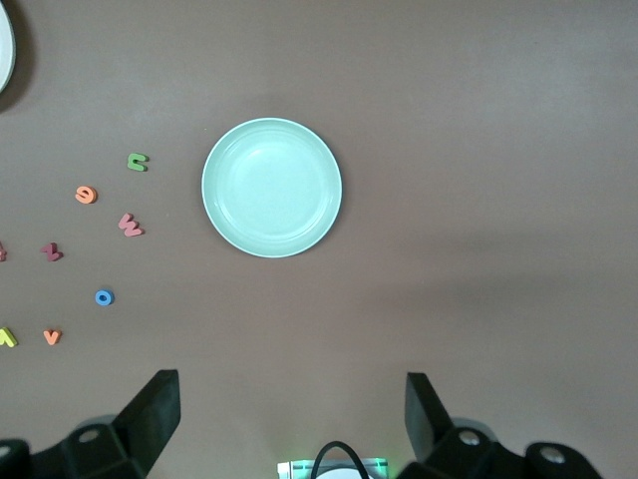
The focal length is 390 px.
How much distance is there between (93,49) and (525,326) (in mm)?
774

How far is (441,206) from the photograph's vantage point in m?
0.583

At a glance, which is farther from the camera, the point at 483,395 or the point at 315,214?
the point at 483,395

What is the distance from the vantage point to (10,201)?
574mm

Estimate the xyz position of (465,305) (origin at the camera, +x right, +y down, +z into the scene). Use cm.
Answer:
(23.1, 10.4, 62.0)

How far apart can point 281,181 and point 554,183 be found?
0.410 metres

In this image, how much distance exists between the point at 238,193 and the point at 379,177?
20.9 cm

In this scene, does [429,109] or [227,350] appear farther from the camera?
[227,350]

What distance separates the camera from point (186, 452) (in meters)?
0.680

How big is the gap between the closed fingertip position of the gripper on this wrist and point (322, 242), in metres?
0.434

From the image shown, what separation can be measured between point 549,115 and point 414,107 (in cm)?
19.9

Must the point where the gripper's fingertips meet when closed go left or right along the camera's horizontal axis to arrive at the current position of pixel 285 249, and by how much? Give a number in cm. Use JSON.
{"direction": "left", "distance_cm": 4.3}

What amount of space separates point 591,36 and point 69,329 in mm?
901

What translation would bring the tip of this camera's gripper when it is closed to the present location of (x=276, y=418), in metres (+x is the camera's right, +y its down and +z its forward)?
(-0.067, 0.247, 0.501)

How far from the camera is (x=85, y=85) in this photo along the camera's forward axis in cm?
53.8

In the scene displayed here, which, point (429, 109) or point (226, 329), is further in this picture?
point (226, 329)

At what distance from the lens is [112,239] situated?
0.590 m

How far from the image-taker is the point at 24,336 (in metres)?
0.625

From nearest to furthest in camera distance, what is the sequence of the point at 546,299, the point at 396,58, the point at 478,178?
the point at 396,58 → the point at 478,178 → the point at 546,299

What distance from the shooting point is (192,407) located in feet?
2.162

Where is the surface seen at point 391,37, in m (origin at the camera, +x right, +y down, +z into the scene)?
(0.096, -0.281, 0.529)

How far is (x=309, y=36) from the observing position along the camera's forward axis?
1.730 ft

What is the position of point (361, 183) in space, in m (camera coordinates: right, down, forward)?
(0.059, -0.086, 0.574)

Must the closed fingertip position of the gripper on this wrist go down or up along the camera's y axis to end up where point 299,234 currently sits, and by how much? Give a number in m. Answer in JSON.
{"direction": "up", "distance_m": 0.070}

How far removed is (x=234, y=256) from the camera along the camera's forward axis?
1.963 feet

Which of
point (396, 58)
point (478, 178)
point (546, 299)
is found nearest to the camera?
point (396, 58)

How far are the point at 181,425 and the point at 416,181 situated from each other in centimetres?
57.0
